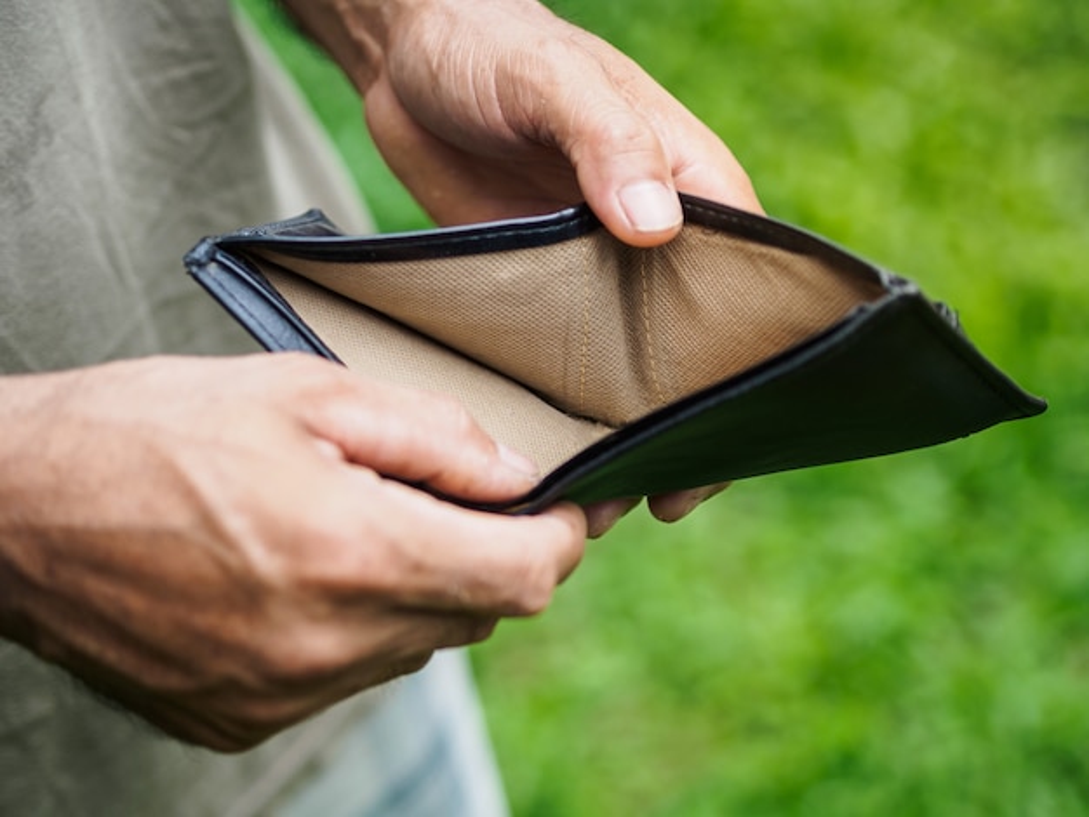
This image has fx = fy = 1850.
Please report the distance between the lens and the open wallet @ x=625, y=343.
42.9 centimetres.
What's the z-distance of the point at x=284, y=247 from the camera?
40.2 centimetres.
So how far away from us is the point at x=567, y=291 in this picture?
41.8 centimetres.
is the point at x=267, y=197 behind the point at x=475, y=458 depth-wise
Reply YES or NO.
YES.
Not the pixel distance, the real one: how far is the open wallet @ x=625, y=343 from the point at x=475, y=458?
7.2 centimetres.
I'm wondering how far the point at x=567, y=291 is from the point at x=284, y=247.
6.4 centimetres.
